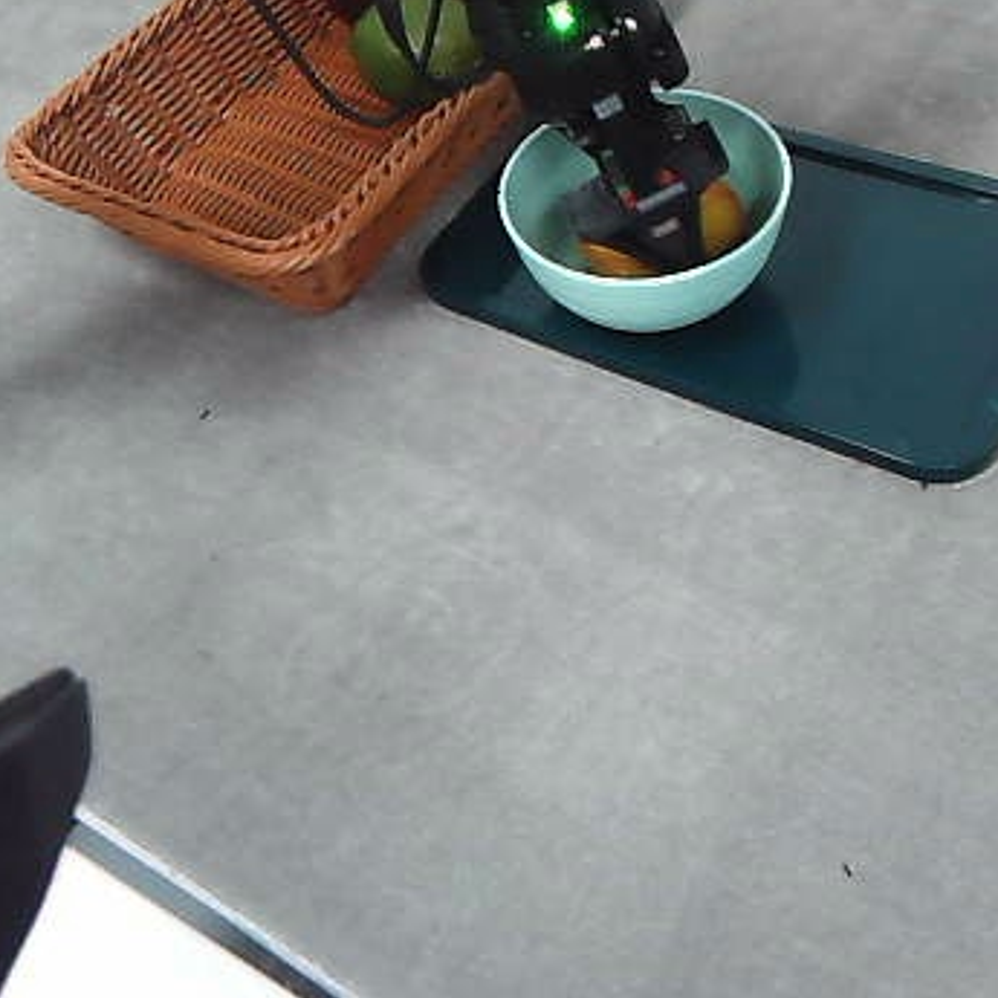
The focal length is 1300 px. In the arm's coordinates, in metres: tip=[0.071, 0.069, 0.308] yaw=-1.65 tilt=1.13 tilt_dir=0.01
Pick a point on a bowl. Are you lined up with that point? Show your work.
Bowl: at (666, 302)
Where the gripper would land, going straight down: below the image
Gap right in the image ≈ -0.006 m
Gap up in the image ≈ 0.316 m
Image right, in the arm's axes = (cos(yaw), sin(yaw)) = (cos(-1.65), sin(-1.65)) = (-0.079, -0.997)
Image up, in the arm's axes = (-sin(yaw), cos(yaw)) = (0.997, -0.079)
Move = gap right · image right + gap up · image up = -0.006 · (-0.079, -0.997) + 0.316 · (0.997, -0.079) = (0.316, -0.019) m
New position = tip + move = (0.071, 0.069) + (0.316, -0.019) = (0.387, 0.050) m
Length of the move = √(0.316² + (-0.019)²) = 0.317 m
Lined up (within 0.02 m)? 0.317 ≥ 0.02, so no
